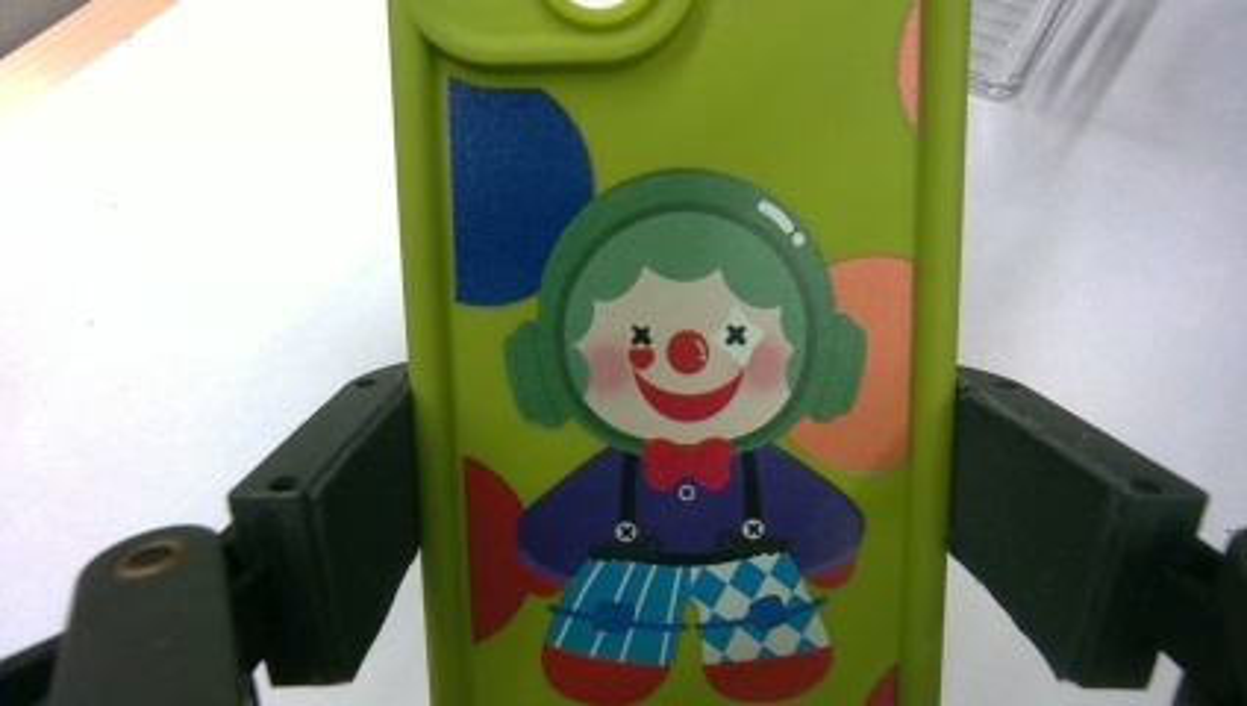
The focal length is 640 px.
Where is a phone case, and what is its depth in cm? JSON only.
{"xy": [680, 157], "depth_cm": 7.7}
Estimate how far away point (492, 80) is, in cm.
7.5
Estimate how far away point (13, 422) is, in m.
0.211
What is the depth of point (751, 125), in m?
0.076
